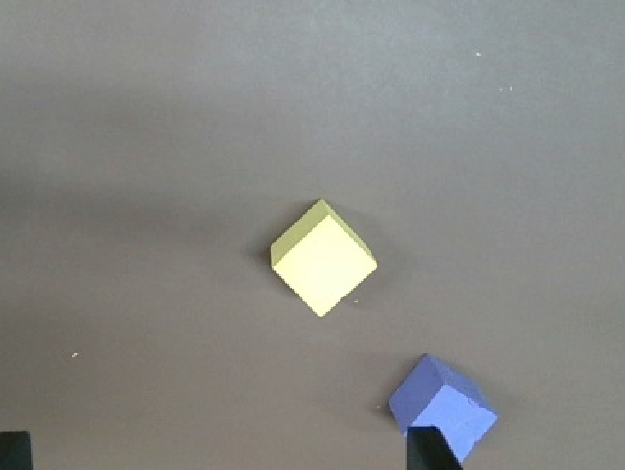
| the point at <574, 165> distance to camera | 56 cm |
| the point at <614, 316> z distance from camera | 61 cm |
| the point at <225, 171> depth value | 54 cm |
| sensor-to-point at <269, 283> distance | 57 cm |
